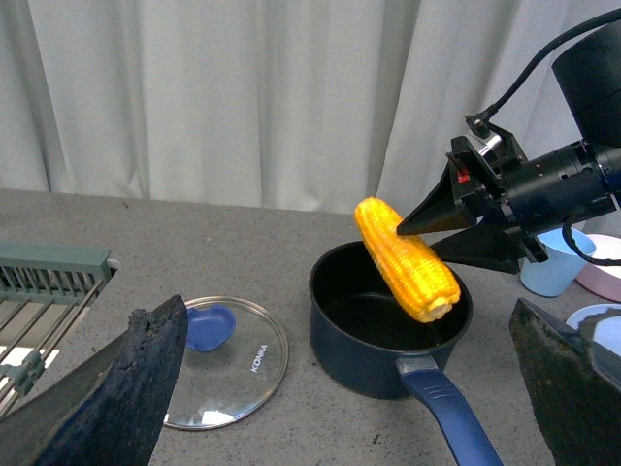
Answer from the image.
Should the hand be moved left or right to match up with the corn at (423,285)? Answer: right
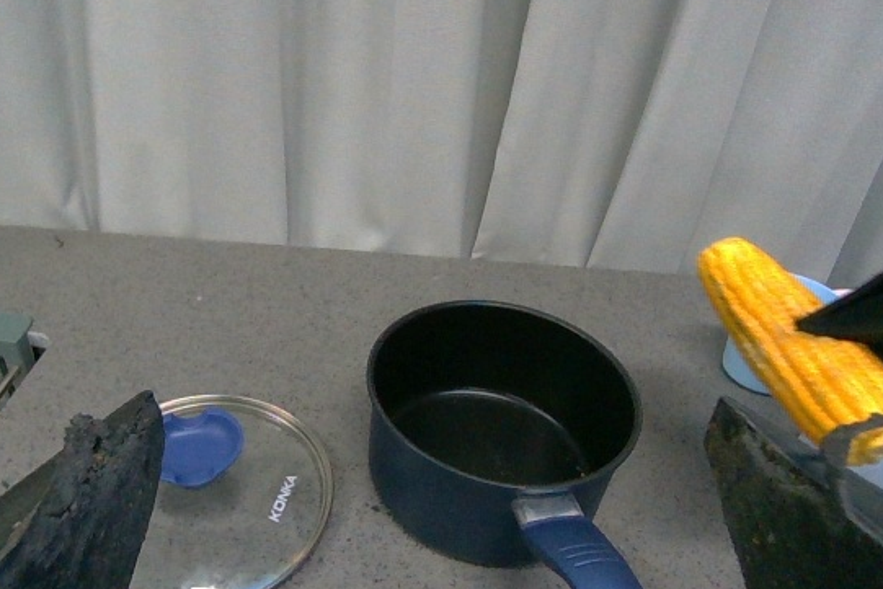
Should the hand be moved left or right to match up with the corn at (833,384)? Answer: right
